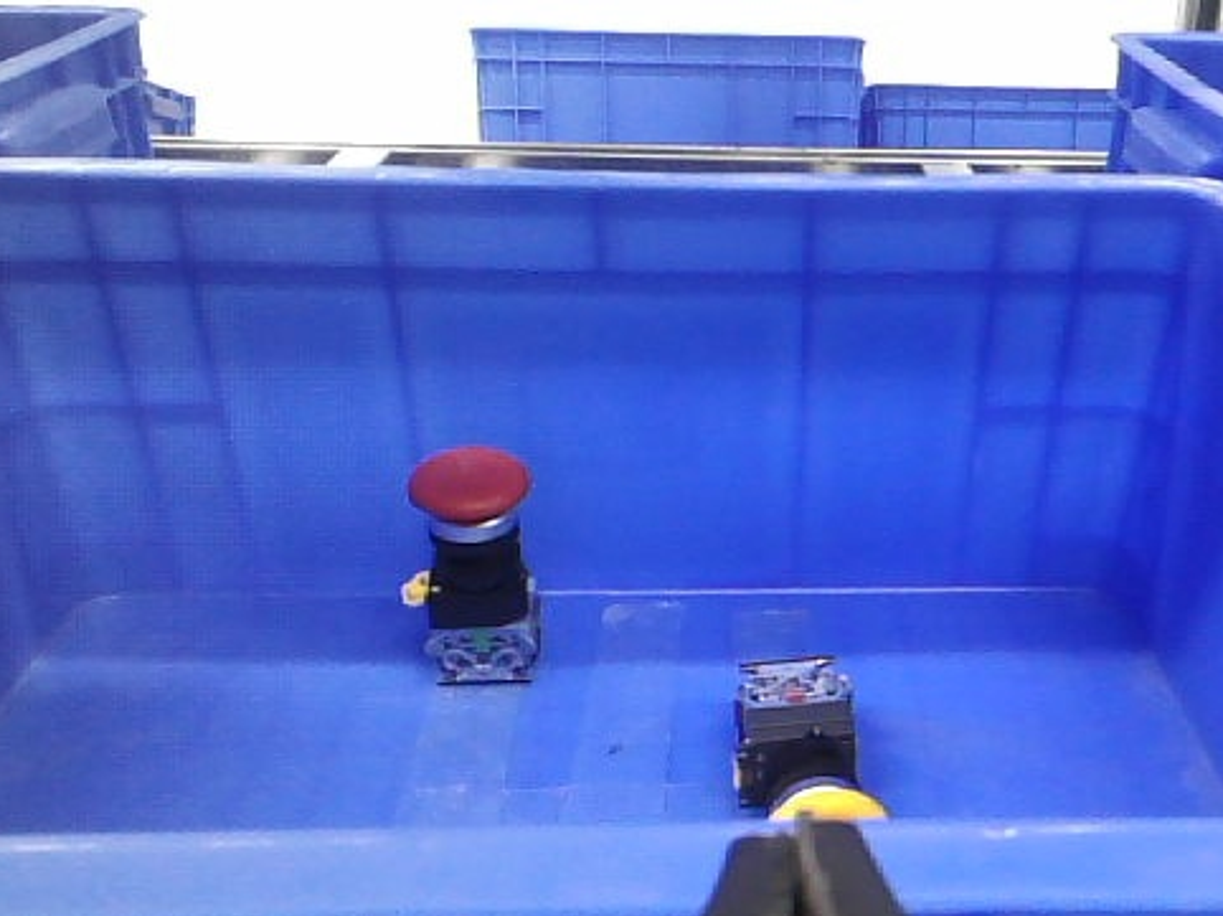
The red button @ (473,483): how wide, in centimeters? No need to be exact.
3 centimeters

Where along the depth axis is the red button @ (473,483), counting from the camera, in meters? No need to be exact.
0.37 meters

